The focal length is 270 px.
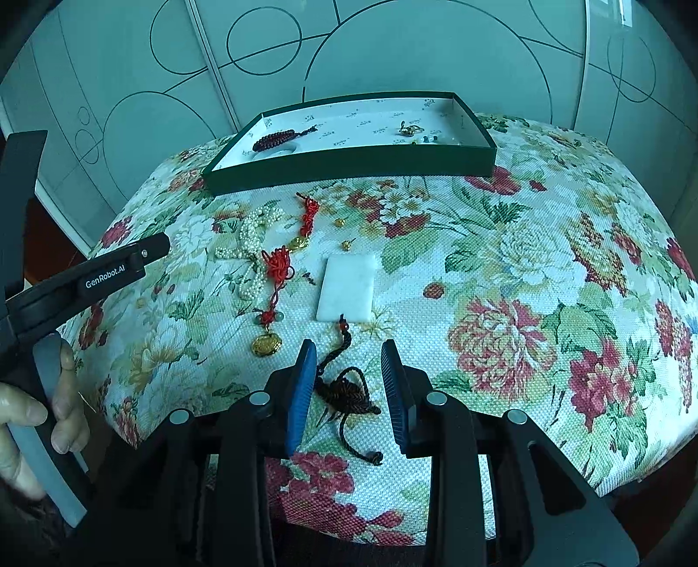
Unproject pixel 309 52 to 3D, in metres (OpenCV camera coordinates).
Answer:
(-0.071, -0.406, 0.345)

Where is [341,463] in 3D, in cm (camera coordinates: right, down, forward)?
(-0.4, 9.6, 11.9)

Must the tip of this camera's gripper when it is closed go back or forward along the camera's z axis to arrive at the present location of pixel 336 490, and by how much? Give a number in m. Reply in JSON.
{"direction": "back", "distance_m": 0.021}

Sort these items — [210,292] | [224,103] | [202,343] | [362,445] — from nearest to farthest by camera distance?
[362,445] → [202,343] → [210,292] → [224,103]

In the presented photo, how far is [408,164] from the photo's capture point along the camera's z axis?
0.24 metres

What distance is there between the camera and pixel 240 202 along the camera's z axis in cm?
27.9

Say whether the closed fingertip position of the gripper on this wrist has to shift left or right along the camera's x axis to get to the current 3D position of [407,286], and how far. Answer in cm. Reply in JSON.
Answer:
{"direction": "right", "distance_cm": 3.8}

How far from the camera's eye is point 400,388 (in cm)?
8.4

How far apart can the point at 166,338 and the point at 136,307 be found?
7.6cm

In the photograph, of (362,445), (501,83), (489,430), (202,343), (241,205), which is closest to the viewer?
(489,430)

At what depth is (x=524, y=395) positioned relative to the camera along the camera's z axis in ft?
0.40

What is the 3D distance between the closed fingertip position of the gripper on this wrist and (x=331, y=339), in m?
0.04

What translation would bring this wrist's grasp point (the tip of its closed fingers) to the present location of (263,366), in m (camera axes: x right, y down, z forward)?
(-0.057, 0.018, 0.032)

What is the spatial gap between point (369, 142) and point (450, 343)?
0.27m

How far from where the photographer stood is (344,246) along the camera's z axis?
0.671ft

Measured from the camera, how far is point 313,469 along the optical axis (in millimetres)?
118

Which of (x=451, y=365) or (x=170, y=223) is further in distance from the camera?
(x=170, y=223)

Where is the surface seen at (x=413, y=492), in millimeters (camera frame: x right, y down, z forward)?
(33, 108, 103)

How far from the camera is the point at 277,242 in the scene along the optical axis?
0.23 m

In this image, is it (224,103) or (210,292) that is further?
(224,103)

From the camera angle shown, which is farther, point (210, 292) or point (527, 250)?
point (210, 292)

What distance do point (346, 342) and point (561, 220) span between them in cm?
22.6

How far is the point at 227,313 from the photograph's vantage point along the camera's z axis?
0.624 feet

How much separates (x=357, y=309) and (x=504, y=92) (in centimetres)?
49.0

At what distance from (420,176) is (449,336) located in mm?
173

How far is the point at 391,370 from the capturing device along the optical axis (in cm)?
9.5

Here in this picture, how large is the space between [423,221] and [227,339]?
17.9 centimetres
